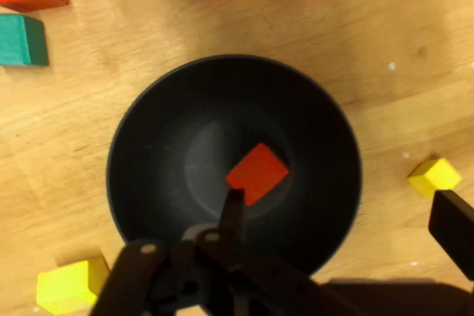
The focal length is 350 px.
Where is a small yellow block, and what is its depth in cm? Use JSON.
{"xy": [435, 177], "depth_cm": 29.3}
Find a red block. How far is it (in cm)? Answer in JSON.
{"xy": [259, 170], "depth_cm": 26.3}
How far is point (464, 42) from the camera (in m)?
0.288
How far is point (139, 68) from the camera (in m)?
0.272
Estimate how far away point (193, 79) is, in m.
0.227
